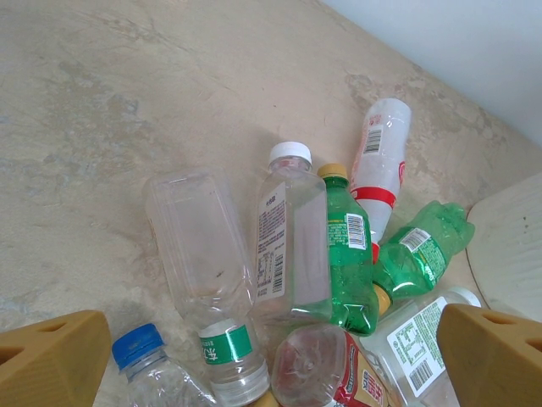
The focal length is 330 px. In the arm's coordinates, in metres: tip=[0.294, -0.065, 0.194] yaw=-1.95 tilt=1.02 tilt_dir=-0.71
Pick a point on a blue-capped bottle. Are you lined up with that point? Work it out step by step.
Blue-capped bottle: pixel (148, 360)
Going straight down, the gripper lands at: (162, 349)
Offset right in the image: about -0.008 m
Offset up in the image: about -0.006 m
Image right, in the arm's axes = (cos(yaw), sin(yaw)) = (cos(-1.95), sin(-1.95)) = (-0.370, -0.929)
Image up, in the arm's axes = (-sin(yaw), cos(yaw)) = (0.929, -0.370)
Move = offset right * image right + offset up * image up = -0.008 * (-0.370, -0.929) + (-0.006) * (0.929, -0.370) = (-0.003, 0.010) m
New position = tip + move = (0.294, -0.065) + (-0.003, 0.010) = (0.291, -0.055) m
Length of the move = sqrt((-0.003)^2 + 0.010^2) = 0.010 m
Lined up (within 0.02 m)? 0.010 < 0.02, so yes
